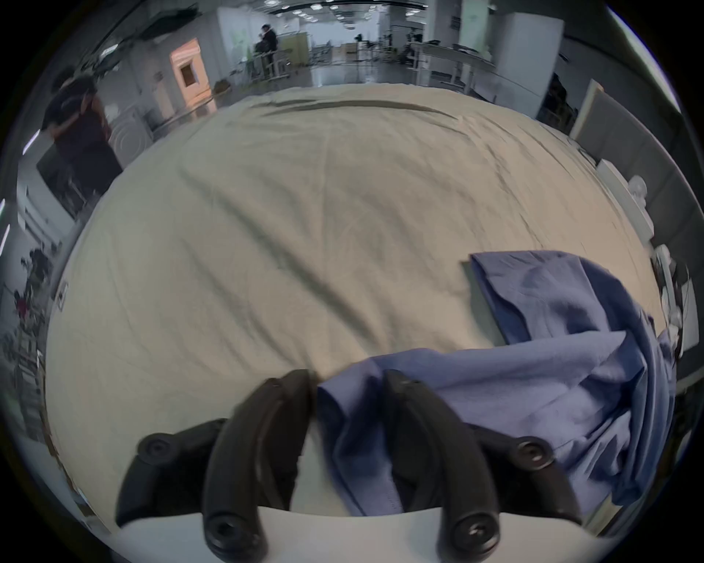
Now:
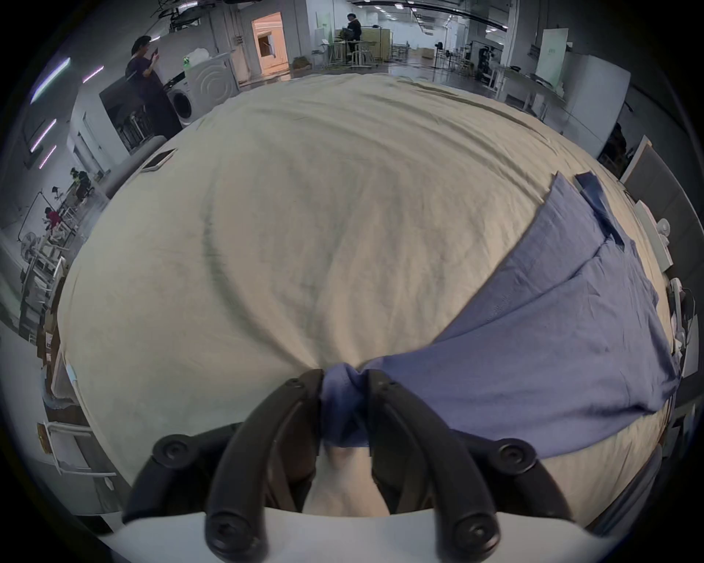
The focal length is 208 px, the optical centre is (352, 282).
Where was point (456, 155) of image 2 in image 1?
[182, 312]
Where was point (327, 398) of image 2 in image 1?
moved
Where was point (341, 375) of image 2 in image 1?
moved
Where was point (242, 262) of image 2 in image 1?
out of view
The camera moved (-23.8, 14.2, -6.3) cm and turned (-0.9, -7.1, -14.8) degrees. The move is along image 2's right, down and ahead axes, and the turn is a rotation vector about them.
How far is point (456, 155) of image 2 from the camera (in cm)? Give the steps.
Match in image 1: (182, 312)
Lens distortion: too large to triangulate
Depth: about 20.0 cm
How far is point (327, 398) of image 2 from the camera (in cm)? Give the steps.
Match in image 1: it moved, so can't triangulate
Depth: about 10.0 cm
